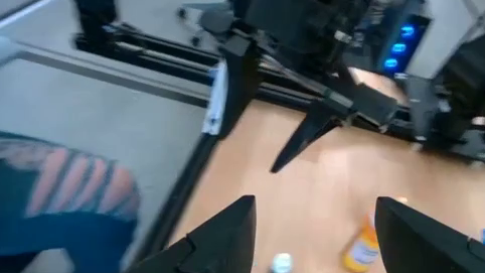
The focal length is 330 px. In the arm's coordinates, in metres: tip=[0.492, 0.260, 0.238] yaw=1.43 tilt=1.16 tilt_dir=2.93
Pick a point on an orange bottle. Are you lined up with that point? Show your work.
Orange bottle: pixel (362, 250)
Going straight down, the gripper lands: below the picture
Offset right in the picture ≈ 0.103 m
Offset up in the picture ≈ 0.108 m
Picture right, in the arm's axes = (cos(yaw), sin(yaw)) = (cos(1.43), sin(1.43)) = (0.140, 0.990)
Picture up, in the arm's axes = (-sin(yaw), cos(yaw)) = (-0.990, 0.140)
Move = offset right × picture right + offset up × picture up = 0.103 × (0.140, 0.990) + 0.108 × (-0.990, 0.140) = (-0.092, 0.117) m
Target = tip + move = (0.492, 0.260) + (-0.092, 0.117) = (0.400, 0.377) m
Length of the move = √((-0.092)² + 0.117²) = 0.149 m
Lined up (within 0.02 m)? 0.149 ≥ 0.02, so no
